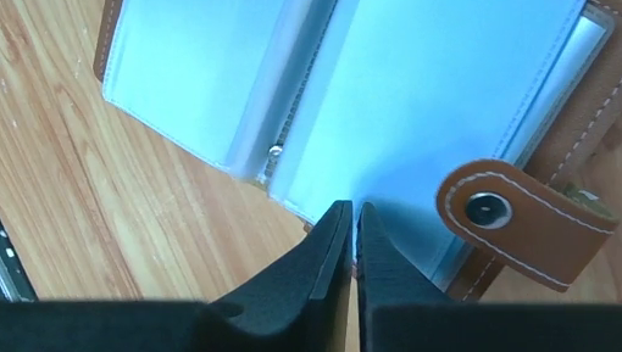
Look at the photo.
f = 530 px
Compute the depth of point (260, 286) in camera coordinates. I need it in millimeters. Format: JSON
=> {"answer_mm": 89}
Looking at this photo, what's the depth of point (384, 132), in millimeters? Format: JSON
=> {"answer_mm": 137}
Tell me how far into the scene point (223, 350) sits, measured from the camera. I need it in millimeters. Format: JSON
=> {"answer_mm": 40}
